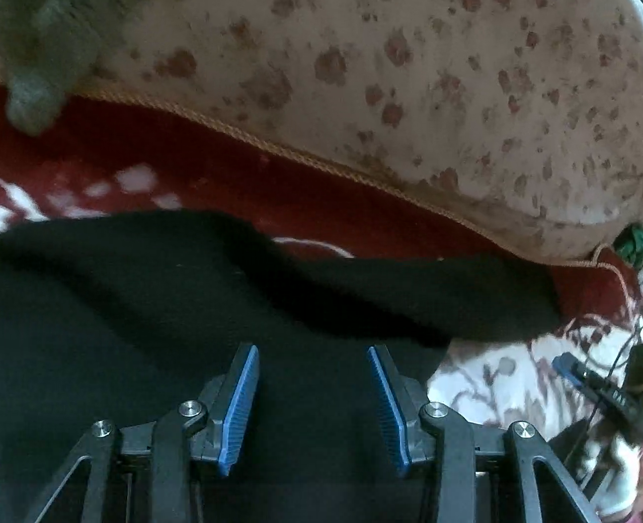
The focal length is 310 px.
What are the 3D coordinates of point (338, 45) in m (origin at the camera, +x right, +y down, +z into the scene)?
(0.015, -0.169, 0.196)

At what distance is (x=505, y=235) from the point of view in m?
0.367

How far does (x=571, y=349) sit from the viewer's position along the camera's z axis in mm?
384

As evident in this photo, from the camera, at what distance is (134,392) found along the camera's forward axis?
101 mm

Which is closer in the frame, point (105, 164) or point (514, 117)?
point (105, 164)

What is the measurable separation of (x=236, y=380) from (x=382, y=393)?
4.9 centimetres

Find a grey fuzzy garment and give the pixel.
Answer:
(37, 54)

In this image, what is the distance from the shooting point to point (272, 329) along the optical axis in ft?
0.485

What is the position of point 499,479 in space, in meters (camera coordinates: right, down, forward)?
(0.052, 0.061, 0.060)

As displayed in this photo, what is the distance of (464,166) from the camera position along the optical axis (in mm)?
280

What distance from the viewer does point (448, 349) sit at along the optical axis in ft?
0.729

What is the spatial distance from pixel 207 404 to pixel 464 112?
0.306 metres

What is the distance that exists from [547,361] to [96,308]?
1.479 ft

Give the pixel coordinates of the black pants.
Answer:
(117,328)

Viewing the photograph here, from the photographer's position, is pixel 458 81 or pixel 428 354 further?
pixel 458 81

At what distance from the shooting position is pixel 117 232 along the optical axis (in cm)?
13.0

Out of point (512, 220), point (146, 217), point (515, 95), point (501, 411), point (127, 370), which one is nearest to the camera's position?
point (127, 370)

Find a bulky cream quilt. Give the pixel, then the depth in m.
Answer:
(415,79), 0.224 m

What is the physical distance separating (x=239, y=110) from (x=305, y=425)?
0.220 m

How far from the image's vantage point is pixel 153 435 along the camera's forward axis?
0.061m
